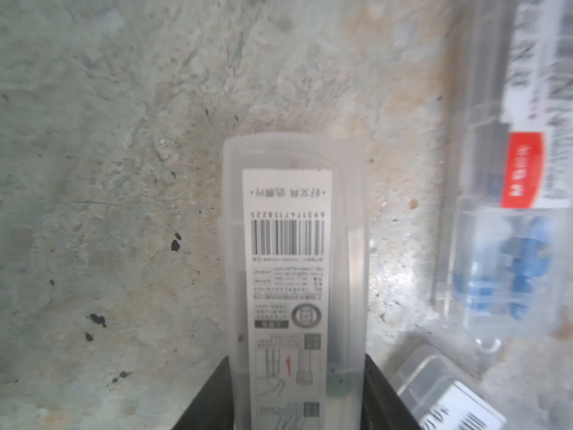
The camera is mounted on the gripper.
Query: Looking at this photo, what's the depth of point (372, 108)?
Result: around 91 millimeters
Query: Looking at this photo, what's the depth of point (28, 304)?
Result: around 101 millimeters
Query: Looking at this photo, what's the depth of point (461, 200)?
Result: around 89 millimeters
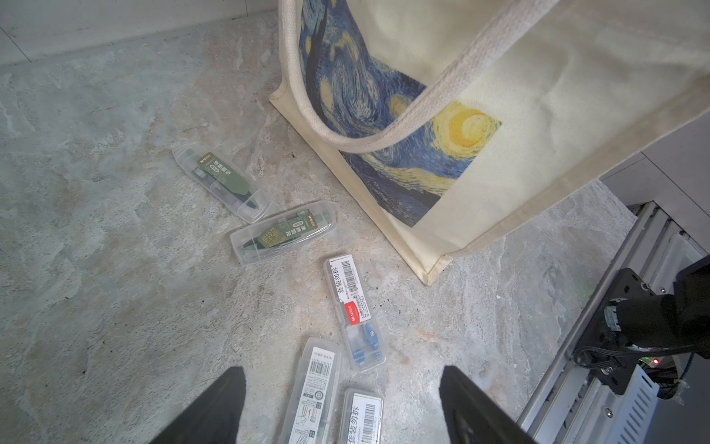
Query: Looking at this photo, what's the depth of point (135, 407)?
Result: around 225 millimeters
Query: Looking at this photo, what's the depth of point (455, 266)?
Result: around 353 millimeters
Query: Looking at this photo, what's the depth of point (525, 153)?
Result: around 169 millimeters
